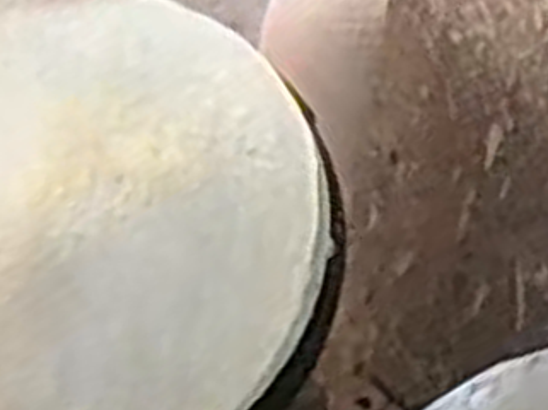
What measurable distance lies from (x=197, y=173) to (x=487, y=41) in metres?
0.414

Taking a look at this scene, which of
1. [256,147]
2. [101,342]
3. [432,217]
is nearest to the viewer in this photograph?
[101,342]

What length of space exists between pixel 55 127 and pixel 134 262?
114 millimetres

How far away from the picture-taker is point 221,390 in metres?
0.743

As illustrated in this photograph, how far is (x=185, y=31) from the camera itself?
889 millimetres

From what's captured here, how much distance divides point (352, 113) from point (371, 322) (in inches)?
11.43

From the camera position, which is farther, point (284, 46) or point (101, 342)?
point (284, 46)

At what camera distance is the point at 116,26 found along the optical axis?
0.886 m

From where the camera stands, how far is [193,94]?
863 mm

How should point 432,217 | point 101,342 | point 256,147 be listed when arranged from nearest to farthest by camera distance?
point 101,342, point 256,147, point 432,217

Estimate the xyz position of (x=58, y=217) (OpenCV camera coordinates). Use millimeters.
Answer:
(-130, 8, 810)

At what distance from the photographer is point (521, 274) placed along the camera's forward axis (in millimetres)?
1264

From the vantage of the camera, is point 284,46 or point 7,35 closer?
point 7,35

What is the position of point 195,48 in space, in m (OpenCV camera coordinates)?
(-0.052, -0.102, 0.881)

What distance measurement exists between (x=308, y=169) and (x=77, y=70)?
6.54 inches

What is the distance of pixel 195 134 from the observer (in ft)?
2.767

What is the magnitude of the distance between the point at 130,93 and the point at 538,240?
0.496m

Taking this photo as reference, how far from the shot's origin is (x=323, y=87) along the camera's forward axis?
139.9cm

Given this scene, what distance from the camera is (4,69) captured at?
87.1 centimetres

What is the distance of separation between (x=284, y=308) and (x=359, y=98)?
25.24 inches

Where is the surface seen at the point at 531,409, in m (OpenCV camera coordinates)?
(0.141, 0.112, 0.731)

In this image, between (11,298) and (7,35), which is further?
(7,35)

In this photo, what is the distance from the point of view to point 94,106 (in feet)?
2.799
